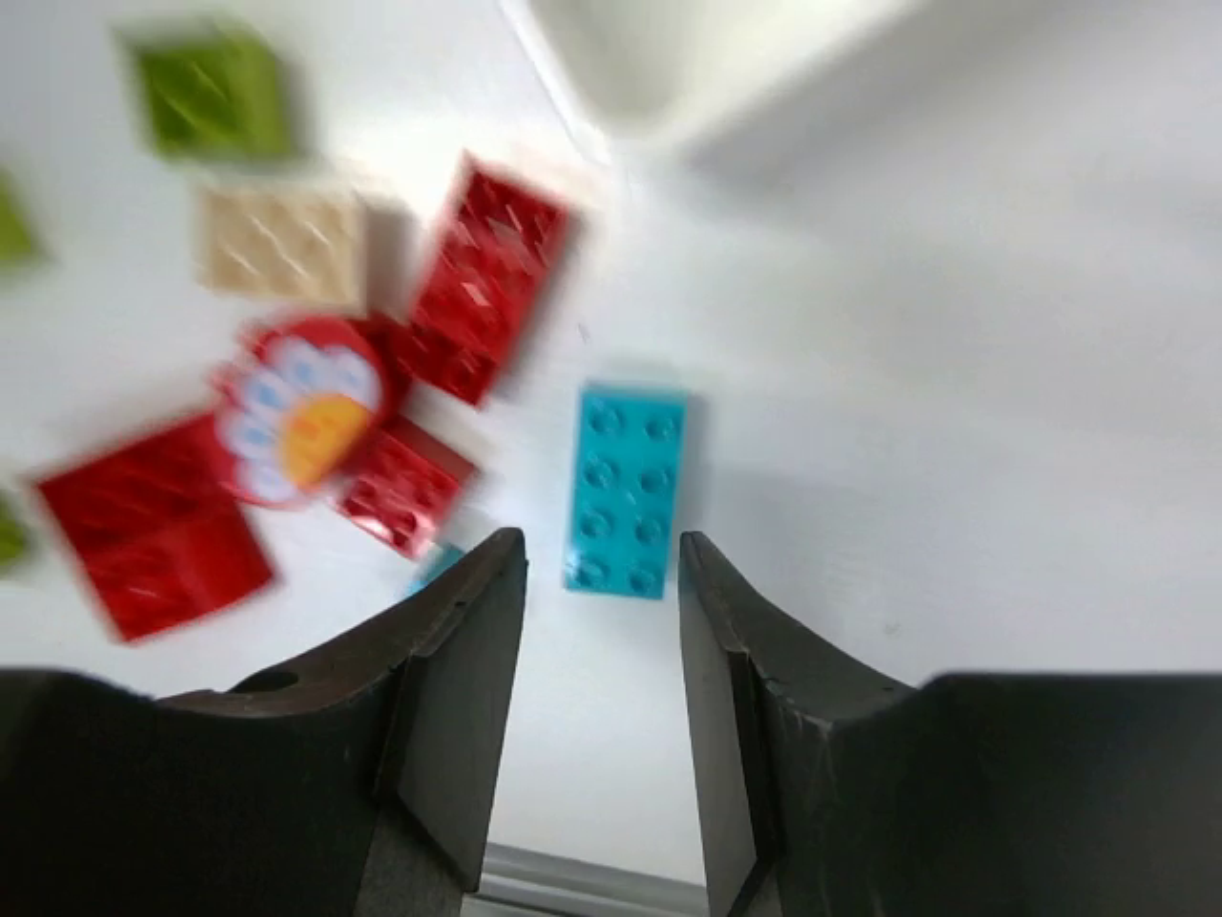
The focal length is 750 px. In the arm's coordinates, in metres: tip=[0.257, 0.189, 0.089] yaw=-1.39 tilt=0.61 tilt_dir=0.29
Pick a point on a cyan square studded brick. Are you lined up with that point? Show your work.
Cyan square studded brick: at (631, 434)
Spot straight below the gripper: (628, 454)
Gap right in the image ≈ 0.000 m
Gap up in the image ≈ 0.006 m
Image right, in the arm's axes = (cos(yaw), sin(yaw)) = (cos(-1.39), sin(-1.39)) = (0.180, -0.984)
Image up, in the arm's axes = (-sin(yaw), cos(yaw)) = (0.984, 0.180)
Move = gap right × image right + gap up × image up = 0.000 × (0.180, -0.984) + 0.006 × (0.984, 0.180) = (0.006, 0.001) m
New position = tip + move = (0.257, 0.189) + (0.006, 0.001) = (0.263, 0.190) m
Length of the move = √(0.006² + 0.001²) = 0.006 m
Lined up (within 0.02 m)? 0.006 < 0.02, so yes
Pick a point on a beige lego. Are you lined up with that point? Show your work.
Beige lego: at (277, 243)
Spot straight below the gripper: (628, 454)
Gap right in the image ≈ -0.098 m
Gap up in the image ≈ 0.060 m
Image right, in the arm's axes = (cos(yaw), sin(yaw)) = (cos(-1.39), sin(-1.39)) = (0.180, -0.984)
Image up, in the arm's axes = (-sin(yaw), cos(yaw)) = (0.984, 0.180)
Move = gap right × image right + gap up × image up = -0.098 × (0.180, -0.984) + 0.060 × (0.984, 0.180) = (0.041, 0.107) m
New position = tip + move = (0.257, 0.189) + (0.041, 0.107) = (0.298, 0.296) m
Length of the move = √(0.041² + 0.107²) = 0.115 m
Lined up (within 0.02 m)? 0.115 ≥ 0.02, so no
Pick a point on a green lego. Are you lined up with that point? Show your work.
Green lego: at (210, 85)
Spot straight below the gripper: (628, 454)
Gap right in the image ≈ -0.112 m
Gap up in the image ≈ 0.101 m
Image right, in the arm's axes = (cos(yaw), sin(yaw)) = (cos(-1.39), sin(-1.39)) = (0.180, -0.984)
Image up, in the arm's axes = (-sin(yaw), cos(yaw)) = (0.984, 0.180)
Move = gap right × image right + gap up × image up = -0.112 × (0.180, -0.984) + 0.101 × (0.984, 0.180) = (0.079, 0.128) m
New position = tip + move = (0.257, 0.189) + (0.079, 0.128) = (0.336, 0.317) m
Length of the move = √(0.079² + 0.128²) = 0.150 m
Lined up (within 0.02 m)? 0.150 ≥ 0.02, so no
